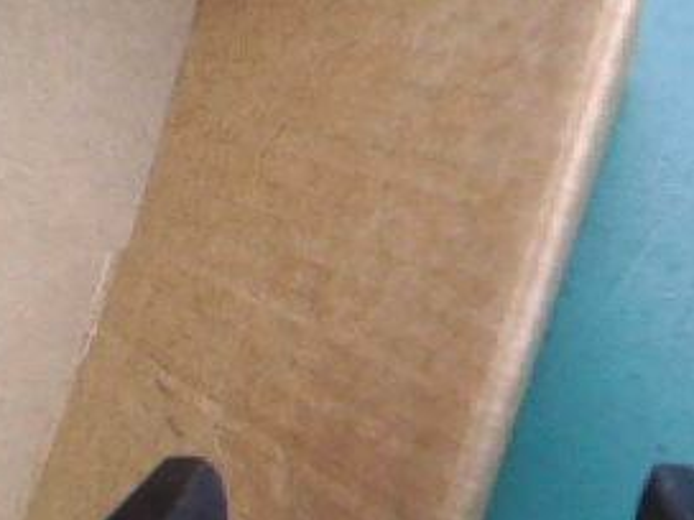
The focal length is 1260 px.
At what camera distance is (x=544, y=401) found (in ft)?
0.818

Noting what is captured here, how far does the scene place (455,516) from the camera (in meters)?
0.142

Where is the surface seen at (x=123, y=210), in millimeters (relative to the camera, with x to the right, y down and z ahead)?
(-46, -10, 262)

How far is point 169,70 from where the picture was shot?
26.1 centimetres

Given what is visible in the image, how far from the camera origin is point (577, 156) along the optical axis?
13.9 cm

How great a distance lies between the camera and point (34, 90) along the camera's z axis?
0.267 metres

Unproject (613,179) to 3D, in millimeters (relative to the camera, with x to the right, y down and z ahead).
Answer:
(53, -16, 249)

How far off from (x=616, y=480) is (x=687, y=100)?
77 millimetres

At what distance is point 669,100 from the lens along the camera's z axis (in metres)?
0.248

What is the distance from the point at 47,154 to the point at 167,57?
32 millimetres

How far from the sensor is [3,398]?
26.4 centimetres

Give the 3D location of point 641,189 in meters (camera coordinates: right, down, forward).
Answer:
(0.059, -0.014, 0.248)

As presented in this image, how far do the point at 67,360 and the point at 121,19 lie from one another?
0.071 m

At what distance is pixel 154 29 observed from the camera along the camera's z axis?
0.861 feet

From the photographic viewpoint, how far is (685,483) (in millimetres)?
113
